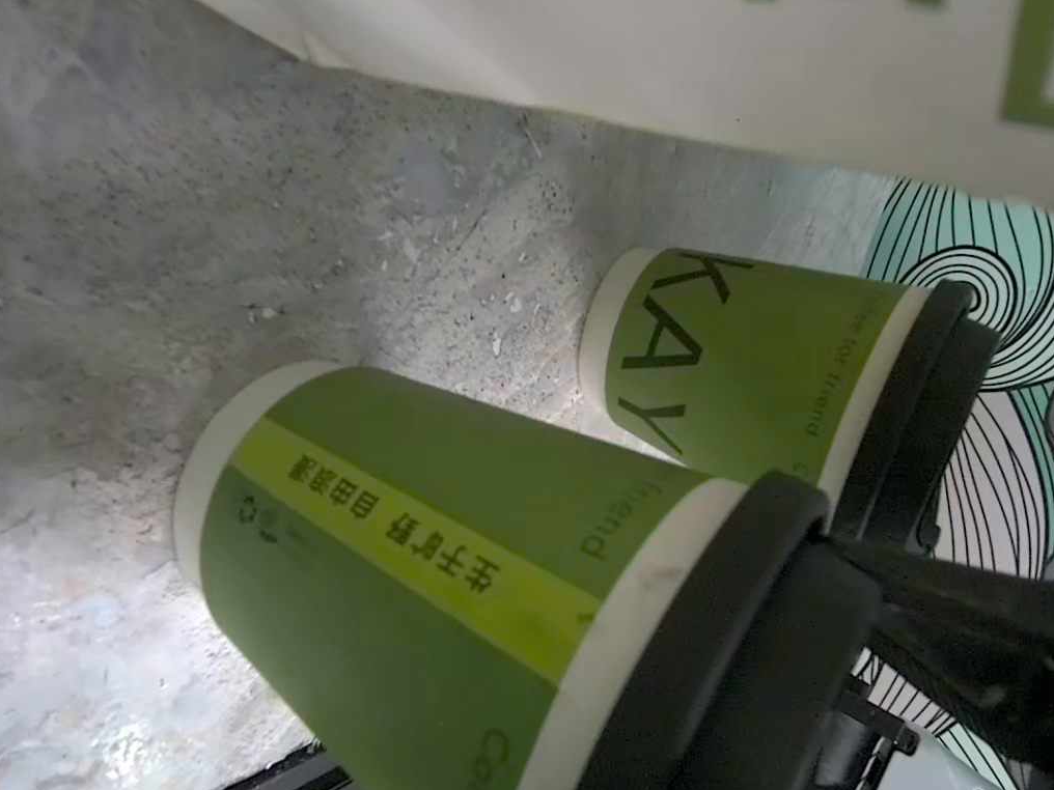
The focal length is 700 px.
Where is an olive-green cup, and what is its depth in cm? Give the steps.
Pixel: (756, 364)
Endpoints: (579, 368), (966, 417)
Size in the image = √((966 - 579)² + (417 - 368)²) = 390 px
Physical size ≈ 12.2 cm
Depth = focal length · physical size / size in the image = 700 · 12.2 / 390 = 21.9 cm
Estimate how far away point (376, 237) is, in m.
0.155
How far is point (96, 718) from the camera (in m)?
0.143
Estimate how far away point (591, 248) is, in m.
0.229
